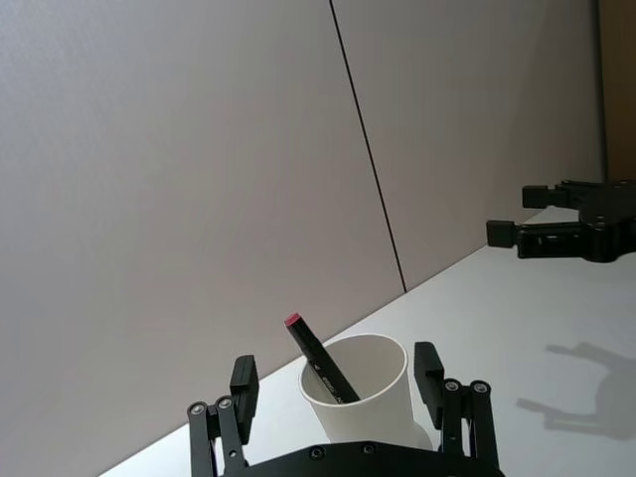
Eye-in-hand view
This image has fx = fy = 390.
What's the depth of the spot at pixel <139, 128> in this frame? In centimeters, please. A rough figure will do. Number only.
42

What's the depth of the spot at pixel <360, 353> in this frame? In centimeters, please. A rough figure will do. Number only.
34

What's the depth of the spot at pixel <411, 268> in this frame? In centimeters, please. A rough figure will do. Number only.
62

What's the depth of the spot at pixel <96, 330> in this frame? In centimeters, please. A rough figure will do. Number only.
42

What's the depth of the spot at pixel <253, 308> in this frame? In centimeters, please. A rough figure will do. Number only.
51

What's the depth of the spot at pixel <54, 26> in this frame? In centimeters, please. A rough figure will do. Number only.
37

